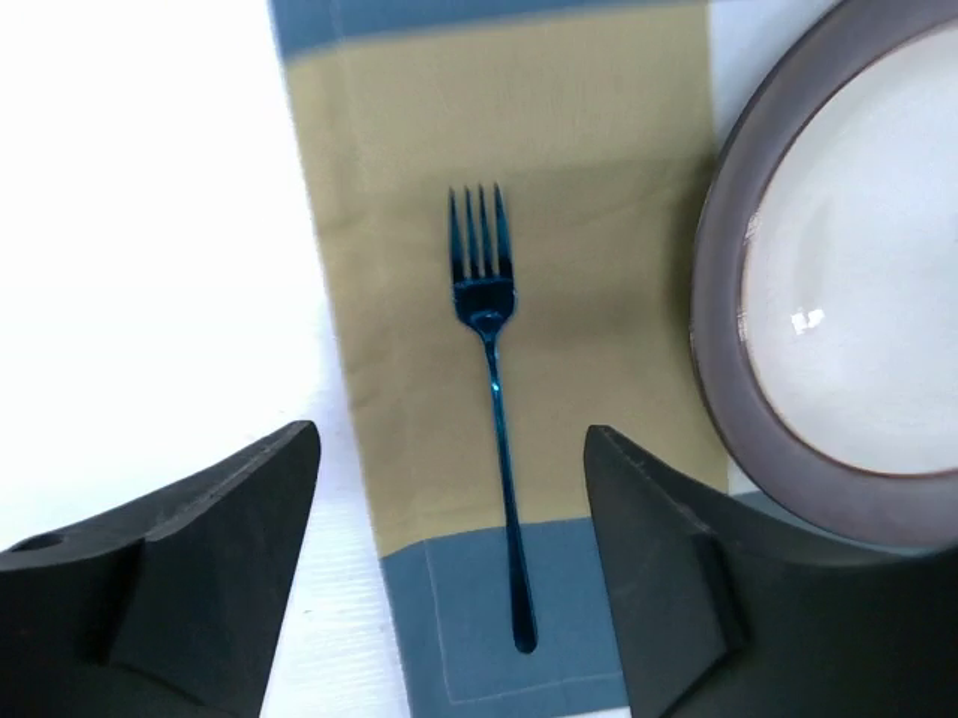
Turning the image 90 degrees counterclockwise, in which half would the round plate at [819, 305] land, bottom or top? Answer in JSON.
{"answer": "top"}
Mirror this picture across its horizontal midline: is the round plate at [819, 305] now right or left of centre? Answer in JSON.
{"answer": "right"}
